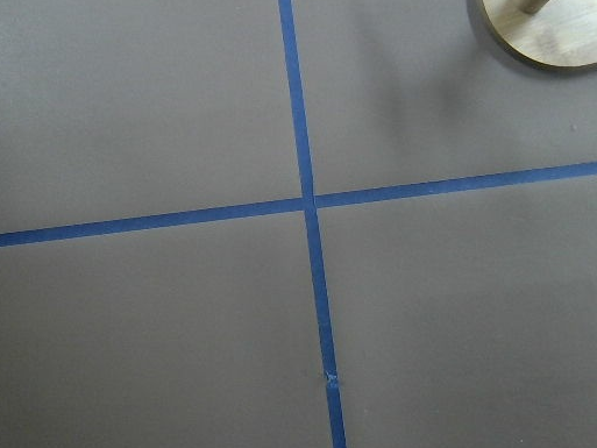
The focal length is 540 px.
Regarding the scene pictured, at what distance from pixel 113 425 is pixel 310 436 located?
0.147m

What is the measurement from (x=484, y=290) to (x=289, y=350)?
0.501 feet

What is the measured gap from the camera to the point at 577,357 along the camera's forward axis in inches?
16.11

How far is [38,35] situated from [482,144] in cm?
35.3

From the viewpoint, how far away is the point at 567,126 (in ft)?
1.381

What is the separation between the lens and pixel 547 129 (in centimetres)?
42.0

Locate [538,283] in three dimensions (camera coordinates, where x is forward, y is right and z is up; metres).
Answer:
(0.412, 0.178, -0.044)

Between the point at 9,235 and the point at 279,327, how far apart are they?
21.8cm

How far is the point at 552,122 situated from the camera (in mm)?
421

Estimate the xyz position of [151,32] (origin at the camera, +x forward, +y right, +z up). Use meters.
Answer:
(0.418, -0.114, 0.149)

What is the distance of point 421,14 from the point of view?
1.391 feet

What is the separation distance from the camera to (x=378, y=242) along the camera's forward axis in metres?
0.411

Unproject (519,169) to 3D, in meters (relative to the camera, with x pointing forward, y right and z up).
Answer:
(0.418, 0.166, 0.041)

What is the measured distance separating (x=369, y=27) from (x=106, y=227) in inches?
9.98

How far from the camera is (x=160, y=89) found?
415mm

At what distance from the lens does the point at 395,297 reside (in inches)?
16.09

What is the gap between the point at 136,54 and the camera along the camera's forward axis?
0.416 meters

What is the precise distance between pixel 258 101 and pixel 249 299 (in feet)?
0.497
